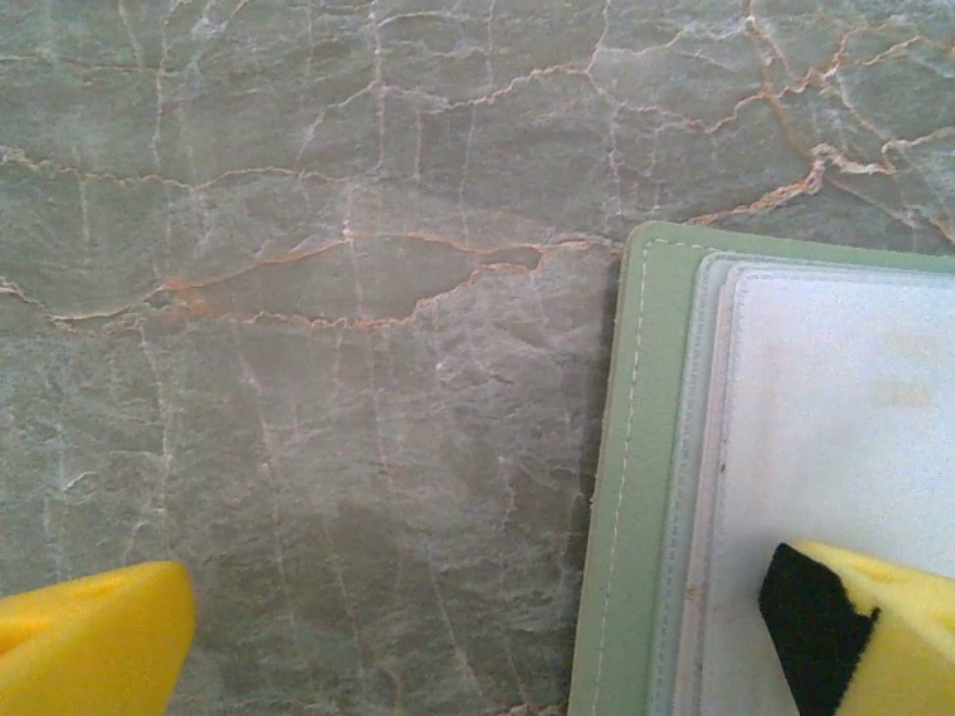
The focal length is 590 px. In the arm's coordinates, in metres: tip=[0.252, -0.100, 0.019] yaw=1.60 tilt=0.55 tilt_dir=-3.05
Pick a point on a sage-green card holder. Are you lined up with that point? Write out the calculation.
Sage-green card holder: pixel (667, 306)
Spot straight below the gripper: (481, 558)
Offset right in the image ≈ 0.034 m
Offset up in the image ≈ 0.045 m
Image right, in the arm's axes = (cos(yaw), sin(yaw)) = (cos(1.60), sin(1.60)) = (-0.029, 1.000)
Image up, in the arm's axes = (-sin(yaw), cos(yaw)) = (-1.000, -0.029)
Move = offset right × image right + offset up × image up = 0.034 × (-0.029, 1.000) + 0.045 × (-1.000, -0.029) = (-0.046, 0.033) m
Target = tip + move = (0.252, -0.100) + (-0.046, 0.033) = (0.206, -0.067) m
Distance to move = √((-0.046)² + 0.033²) = 0.057 m
Lined up (within 0.02 m)? 0.057 ≥ 0.02, so no
